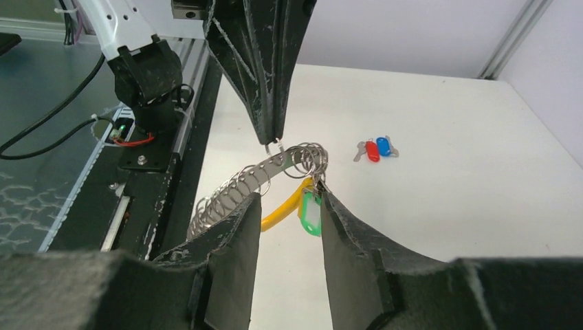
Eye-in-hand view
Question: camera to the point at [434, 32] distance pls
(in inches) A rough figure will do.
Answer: The depth is 28 in.

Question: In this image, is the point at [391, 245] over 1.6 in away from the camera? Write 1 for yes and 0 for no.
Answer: 1

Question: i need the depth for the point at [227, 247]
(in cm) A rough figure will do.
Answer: Somewhere near 8 cm.

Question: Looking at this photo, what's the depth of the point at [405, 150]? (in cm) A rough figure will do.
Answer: Estimated at 54 cm.

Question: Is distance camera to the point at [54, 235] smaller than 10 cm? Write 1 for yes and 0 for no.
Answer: 0

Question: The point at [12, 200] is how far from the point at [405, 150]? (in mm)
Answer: Somewhere around 600 mm.

